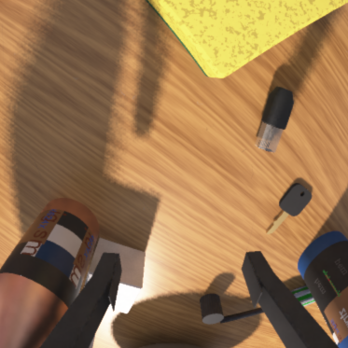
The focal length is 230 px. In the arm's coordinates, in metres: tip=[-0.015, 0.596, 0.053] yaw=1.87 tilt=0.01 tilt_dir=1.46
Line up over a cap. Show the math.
Cap: at (211, 309)
Where the gripper would land: (179, 216)
Gap right in the picture ≈ 0.031 m
Gap up in the picture ≈ -0.088 m
Picture right, in the arm's axes = (cos(yaw), sin(yaw)) = (cos(1.87), sin(1.87)) = (-0.295, 0.956)
Picture up, in the arm's axes = (-sin(yaw), cos(yaw)) = (-0.956, -0.295)
Move = gap right * picture right + gap up * picture up = 0.031 * (-0.295, 0.956) + (-0.088) * (-0.956, -0.295) = (0.075, 0.056) m
Target = tip + move = (-0.015, 0.596) + (0.075, 0.056) = (0.060, 0.652) m
Length of the move = sqrt(0.075^2 + 0.056^2) = 0.094 m
Lined up before the move (within 0.02 m)? 0.094 >= 0.02, so no
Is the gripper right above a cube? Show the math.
Cube: at (129, 273)
Where the gripper would land: (179, 216)
Gap right in the picture ≈ -0.033 m
Gap up in the picture ≈ -0.029 m
Picture right, in the arm's axes = (cos(yaw), sin(yaw)) = (cos(1.87), sin(1.87)) = (-0.295, 0.956)
Picture up, in the arm's axes = (-sin(yaw), cos(yaw)) = (-0.956, -0.295)
Move = gap right * picture right + gap up * picture up = -0.033 * (-0.295, 0.956) + (-0.029) * (-0.956, -0.295) = (0.037, -0.023) m
Target = tip + move = (-0.015, 0.596) + (0.037, -0.023) = (0.022, 0.573) m
Length of the move = sqrt(0.037^2 + (-0.023)^2) = 0.044 m
Lined up (within 0.02 m)? 0.044 >= 0.02, so no
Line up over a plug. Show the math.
Plug: at (274, 118)
Where the gripper would land: (179, 216)
Gap right in the picture ≈ 0.050 m
Gap up in the picture ≈ 0.071 m
Picture right, in the arm's axes = (cos(yaw), sin(yaw)) = (cos(1.87), sin(1.87)) = (-0.295, 0.956)
Picture up, in the arm's axes = (-sin(yaw), cos(yaw)) = (-0.956, -0.295)
Move = gap right * picture right + gap up * picture up = 0.050 * (-0.295, 0.956) + 0.071 * (-0.956, -0.295) = (-0.083, 0.027) m
Target = tip + move = (-0.015, 0.596) + (-0.083, 0.027) = (-0.098, 0.623) m
Length of the move = sqrt((-0.083)^2 + 0.027^2) = 0.087 m
Lined up before the move (within 0.02 m)? 0.087 >= 0.02, so no
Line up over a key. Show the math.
Key: at (291, 204)
Where the gripper would land: (179, 216)
Gap right in the picture ≈ 0.082 m
Gap up in the picture ≈ 0.010 m
Picture right, in the arm's axes = (cos(yaw), sin(yaw)) = (cos(1.87), sin(1.87)) = (-0.295, 0.956)
Picture up, in the arm's axes = (-sin(yaw), cos(yaw)) = (-0.956, -0.295)
Move = gap right * picture right + gap up * picture up = 0.082 * (-0.295, 0.956) + 0.010 * (-0.956, -0.295) = (-0.034, 0.075) m
Target = tip + move = (-0.015, 0.596) + (-0.034, 0.075) = (-0.049, 0.671) m
Length of the move = sqrt((-0.034)^2 + 0.075^2) = 0.082 m
Lined up before the move (within 0.02 m)? 0.082 >= 0.02, so no
